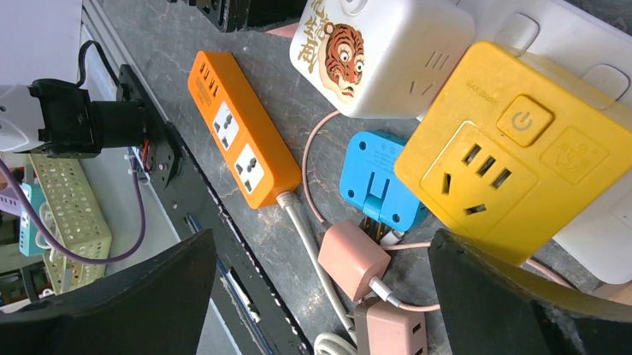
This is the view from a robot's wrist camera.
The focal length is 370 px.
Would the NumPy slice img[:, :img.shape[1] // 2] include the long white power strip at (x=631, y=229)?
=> no
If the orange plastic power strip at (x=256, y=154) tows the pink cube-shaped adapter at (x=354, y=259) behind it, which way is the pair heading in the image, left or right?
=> left
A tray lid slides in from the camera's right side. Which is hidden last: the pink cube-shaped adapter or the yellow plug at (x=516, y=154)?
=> the pink cube-shaped adapter
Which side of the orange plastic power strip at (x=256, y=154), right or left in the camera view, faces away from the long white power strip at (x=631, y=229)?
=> left
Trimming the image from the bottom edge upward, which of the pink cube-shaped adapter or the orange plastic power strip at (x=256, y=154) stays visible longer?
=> the orange plastic power strip
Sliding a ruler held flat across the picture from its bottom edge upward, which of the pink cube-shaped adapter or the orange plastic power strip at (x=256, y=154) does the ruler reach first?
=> the pink cube-shaped adapter
